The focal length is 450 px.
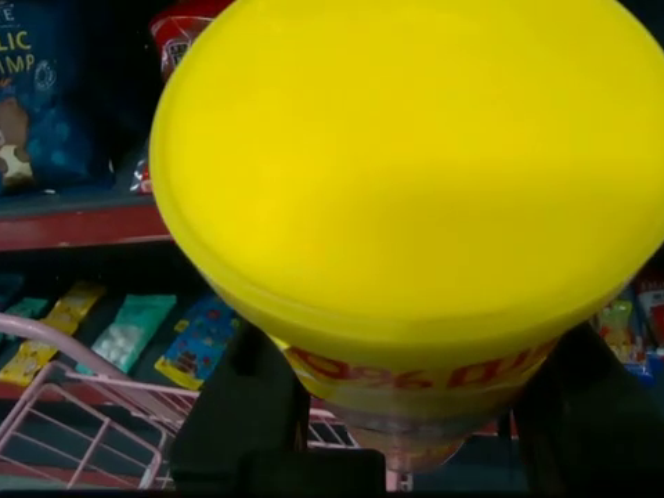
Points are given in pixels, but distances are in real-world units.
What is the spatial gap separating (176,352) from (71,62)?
49.3 cm

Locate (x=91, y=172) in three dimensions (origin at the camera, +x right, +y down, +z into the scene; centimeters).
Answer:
(-28.9, -9.3, 57.5)

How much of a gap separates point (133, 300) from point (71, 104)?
1.724 feet

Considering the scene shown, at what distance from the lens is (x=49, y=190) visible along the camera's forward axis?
1.936 ft

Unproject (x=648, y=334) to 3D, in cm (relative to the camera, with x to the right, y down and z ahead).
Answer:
(46.3, 12.5, 61.7)

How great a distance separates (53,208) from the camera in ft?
1.836

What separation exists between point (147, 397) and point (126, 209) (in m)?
0.250

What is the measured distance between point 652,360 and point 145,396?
2.271ft

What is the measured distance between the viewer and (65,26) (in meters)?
0.582

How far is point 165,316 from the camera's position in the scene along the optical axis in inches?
37.62

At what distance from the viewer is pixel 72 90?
0.575 m

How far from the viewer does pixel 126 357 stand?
0.906 metres

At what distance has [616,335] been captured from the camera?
2.014ft

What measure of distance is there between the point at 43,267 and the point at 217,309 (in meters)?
0.590

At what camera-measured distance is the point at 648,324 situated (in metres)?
0.624

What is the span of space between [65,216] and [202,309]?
0.396m

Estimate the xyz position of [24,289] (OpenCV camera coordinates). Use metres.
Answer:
(-0.787, 0.106, 1.226)

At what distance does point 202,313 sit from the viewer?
0.898 meters
